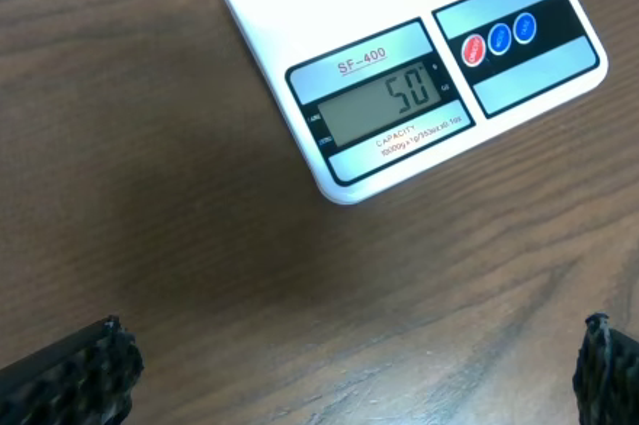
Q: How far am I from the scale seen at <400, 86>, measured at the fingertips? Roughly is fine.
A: 13 cm
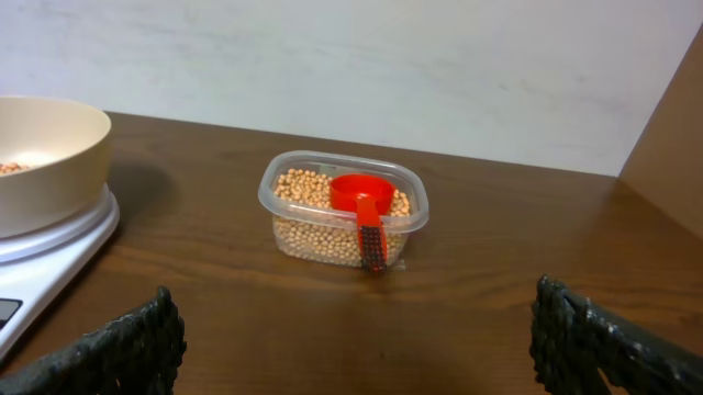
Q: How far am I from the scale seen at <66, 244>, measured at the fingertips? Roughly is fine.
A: 30 cm
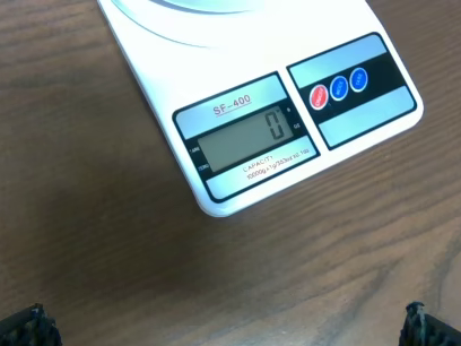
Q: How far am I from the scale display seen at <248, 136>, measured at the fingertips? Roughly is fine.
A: 13 cm
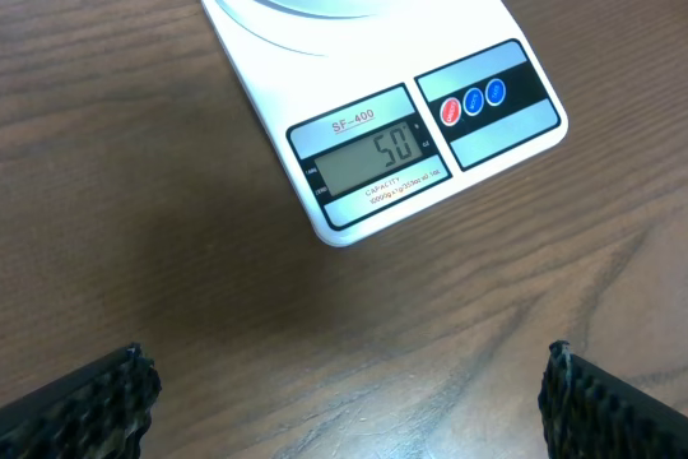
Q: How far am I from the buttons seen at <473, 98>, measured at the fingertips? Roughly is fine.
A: 17 cm
